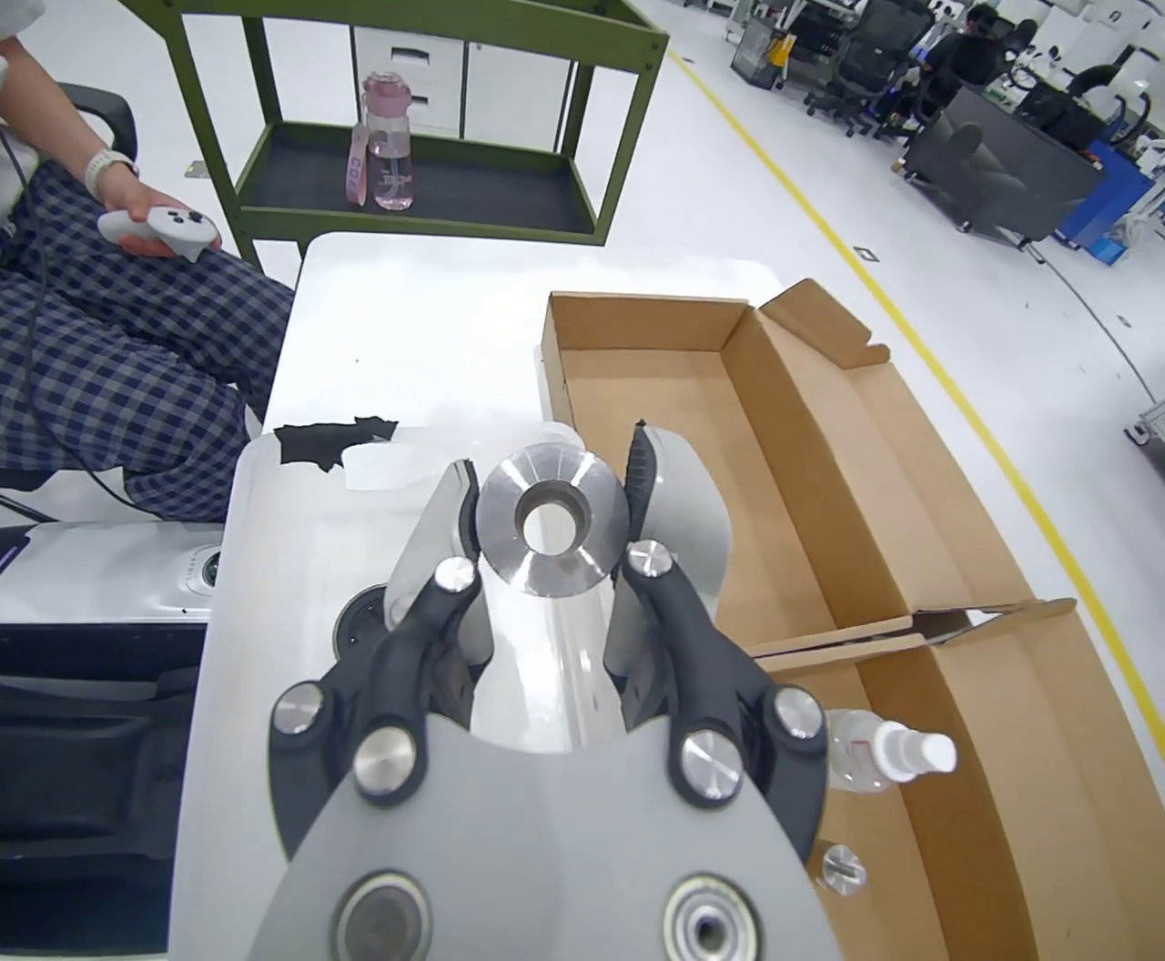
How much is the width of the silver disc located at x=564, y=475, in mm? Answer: 38 millimetres.
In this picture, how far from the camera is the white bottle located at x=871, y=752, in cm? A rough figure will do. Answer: 19 centimetres.
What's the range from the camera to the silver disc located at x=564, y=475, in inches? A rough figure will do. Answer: 4 inches.
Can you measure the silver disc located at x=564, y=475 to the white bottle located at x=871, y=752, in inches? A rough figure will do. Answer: 8 inches.
